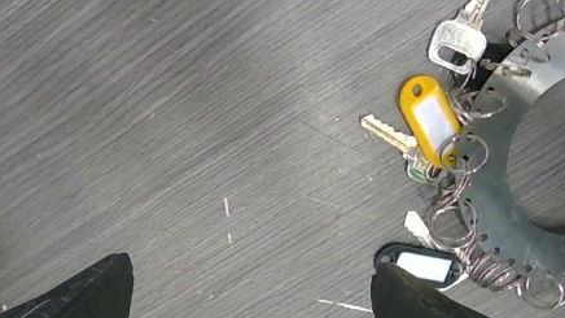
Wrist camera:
Suppose the plain silver key at pixel (460,36) were carried across to the other side of the gripper. Would the gripper then be to the left of it, as the camera sees it?
no
Of the two upright gridlines in a rule-of-thirds overlay, which one, left or right, is more distant from the yellow-tagged key at pixel (432,121)?
left
Suppose the picture is shown in a mirror. Does the plain silver key at pixel (460,36) then appear on the right?
no
